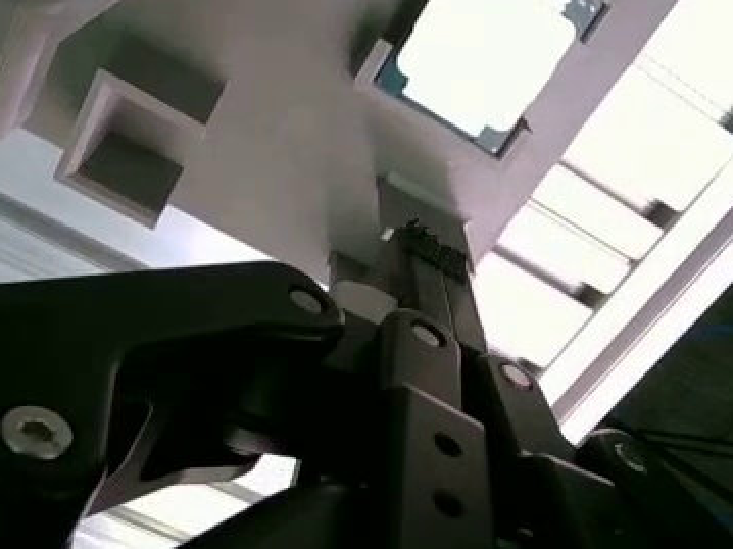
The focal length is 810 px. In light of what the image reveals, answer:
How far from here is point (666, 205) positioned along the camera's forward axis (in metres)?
0.296

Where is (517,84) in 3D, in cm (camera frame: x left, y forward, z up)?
(-4.6, 25.2, 5.7)

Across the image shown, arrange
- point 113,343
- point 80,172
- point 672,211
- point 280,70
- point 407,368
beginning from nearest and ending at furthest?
point 113,343
point 407,368
point 80,172
point 280,70
point 672,211

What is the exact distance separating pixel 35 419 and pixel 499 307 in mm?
252

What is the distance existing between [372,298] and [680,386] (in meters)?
1.294

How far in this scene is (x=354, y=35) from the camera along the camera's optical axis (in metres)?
0.257

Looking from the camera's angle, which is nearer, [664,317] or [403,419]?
[403,419]

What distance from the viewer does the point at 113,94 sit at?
0.236 meters

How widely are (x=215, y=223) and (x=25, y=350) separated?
207mm

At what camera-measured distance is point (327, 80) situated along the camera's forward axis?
0.865ft

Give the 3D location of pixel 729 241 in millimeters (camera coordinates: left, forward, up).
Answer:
(-134, 301, 12)

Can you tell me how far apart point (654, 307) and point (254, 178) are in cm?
16.0

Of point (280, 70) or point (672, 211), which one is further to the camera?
point (672, 211)

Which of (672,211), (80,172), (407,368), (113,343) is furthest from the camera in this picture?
(672,211)

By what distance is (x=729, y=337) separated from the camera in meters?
1.268

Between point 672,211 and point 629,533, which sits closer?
point 629,533

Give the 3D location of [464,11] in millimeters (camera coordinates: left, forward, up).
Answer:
(-28, 241, 76)

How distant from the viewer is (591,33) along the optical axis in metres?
0.248

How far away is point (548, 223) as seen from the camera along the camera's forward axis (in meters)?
0.297

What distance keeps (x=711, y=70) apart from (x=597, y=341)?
0.108m

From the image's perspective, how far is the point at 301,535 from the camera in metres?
0.080

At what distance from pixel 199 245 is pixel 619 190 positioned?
153mm

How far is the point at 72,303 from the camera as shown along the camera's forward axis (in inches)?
3.69
